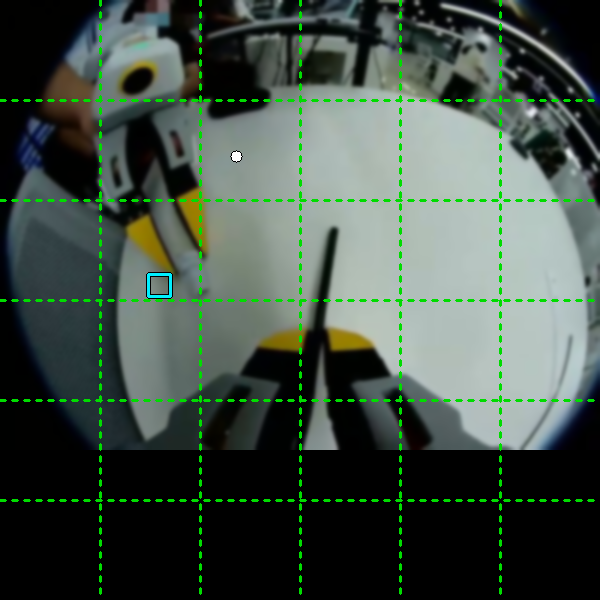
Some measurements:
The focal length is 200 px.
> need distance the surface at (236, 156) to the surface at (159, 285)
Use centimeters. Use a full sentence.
Taking depth into account, the surface at (236, 156) and the surface at (159, 285) are 15.5cm apart.
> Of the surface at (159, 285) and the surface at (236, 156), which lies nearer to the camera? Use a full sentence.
Of the surface at (236, 156) and the surface at (159, 285), the one nearer the lens is the surface at (159, 285).
